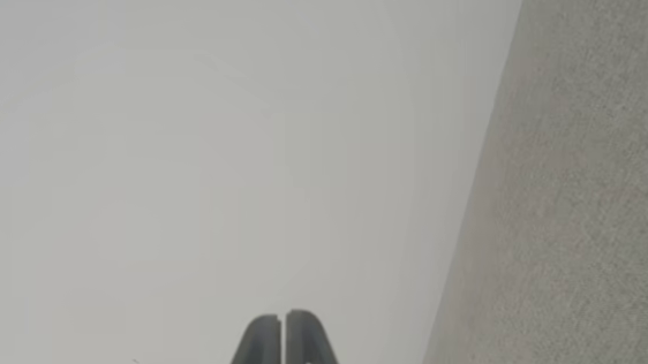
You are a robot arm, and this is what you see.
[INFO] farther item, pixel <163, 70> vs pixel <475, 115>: pixel <475, 115>
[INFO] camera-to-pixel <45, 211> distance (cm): 54.4
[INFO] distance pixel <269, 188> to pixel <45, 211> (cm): 22.5
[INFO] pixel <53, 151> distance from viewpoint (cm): 52.4
